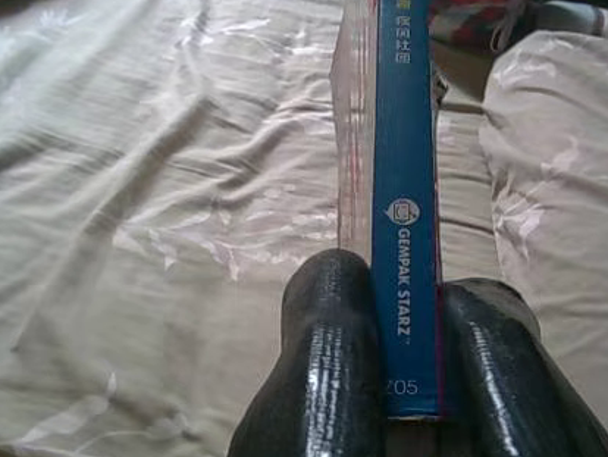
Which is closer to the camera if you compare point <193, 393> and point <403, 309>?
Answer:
Point <403, 309>
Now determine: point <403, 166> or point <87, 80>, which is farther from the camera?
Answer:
Point <87, 80>
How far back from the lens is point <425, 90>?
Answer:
10.7 cm
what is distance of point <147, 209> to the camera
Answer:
55.9 cm
